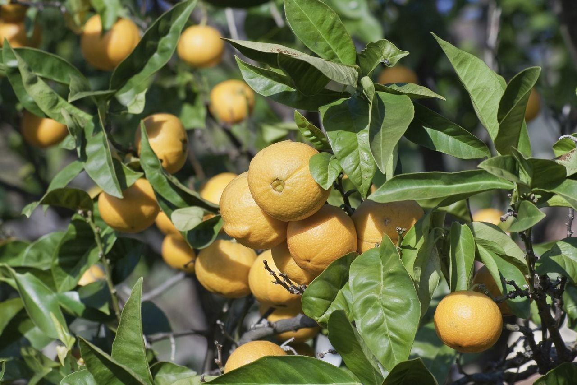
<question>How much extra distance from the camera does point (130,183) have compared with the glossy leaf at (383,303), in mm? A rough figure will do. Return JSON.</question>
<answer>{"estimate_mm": 218}</answer>
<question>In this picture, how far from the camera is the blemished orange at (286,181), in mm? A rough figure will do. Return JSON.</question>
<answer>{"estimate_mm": 788}</answer>
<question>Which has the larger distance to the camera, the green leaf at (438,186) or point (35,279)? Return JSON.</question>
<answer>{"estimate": "point (35,279)"}</answer>
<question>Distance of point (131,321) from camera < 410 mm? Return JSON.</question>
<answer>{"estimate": false}</answer>
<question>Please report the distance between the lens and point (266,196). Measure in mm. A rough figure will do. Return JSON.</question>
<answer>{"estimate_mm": 802}</answer>
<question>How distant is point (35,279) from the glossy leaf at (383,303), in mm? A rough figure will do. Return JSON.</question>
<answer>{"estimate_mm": 469}</answer>
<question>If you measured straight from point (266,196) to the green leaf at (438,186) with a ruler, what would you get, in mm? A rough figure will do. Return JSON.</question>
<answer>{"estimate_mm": 153}</answer>
